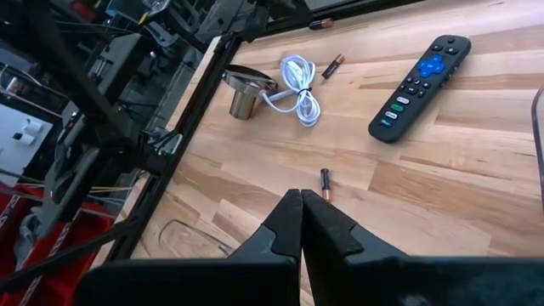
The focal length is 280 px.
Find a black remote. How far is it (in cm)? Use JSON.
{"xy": [437, 65], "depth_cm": 30.0}
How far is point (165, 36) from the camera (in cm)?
262.4
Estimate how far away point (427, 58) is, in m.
0.313
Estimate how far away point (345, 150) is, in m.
0.360
